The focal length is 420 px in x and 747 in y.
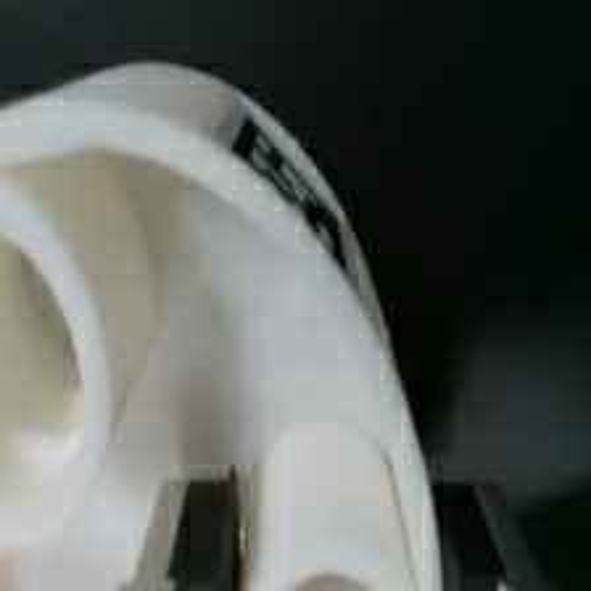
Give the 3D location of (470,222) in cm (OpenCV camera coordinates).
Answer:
(3.4, -0.7, 8.2)

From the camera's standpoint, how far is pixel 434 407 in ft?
0.300

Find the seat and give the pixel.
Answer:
(186, 291)

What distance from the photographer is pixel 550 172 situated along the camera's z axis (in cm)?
7.9

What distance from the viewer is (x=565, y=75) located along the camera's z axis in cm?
7.5

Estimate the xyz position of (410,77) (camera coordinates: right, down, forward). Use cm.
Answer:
(2.0, -2.2, 7.7)

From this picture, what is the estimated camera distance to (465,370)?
3.50 inches

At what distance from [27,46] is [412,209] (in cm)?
7.7

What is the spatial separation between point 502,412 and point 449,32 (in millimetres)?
47

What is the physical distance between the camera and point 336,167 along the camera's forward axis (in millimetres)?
82

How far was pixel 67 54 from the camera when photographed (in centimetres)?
8.1

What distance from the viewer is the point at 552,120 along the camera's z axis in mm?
77

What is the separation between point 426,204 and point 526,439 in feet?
0.126

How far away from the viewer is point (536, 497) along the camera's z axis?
0.309ft

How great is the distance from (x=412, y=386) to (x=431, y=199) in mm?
24
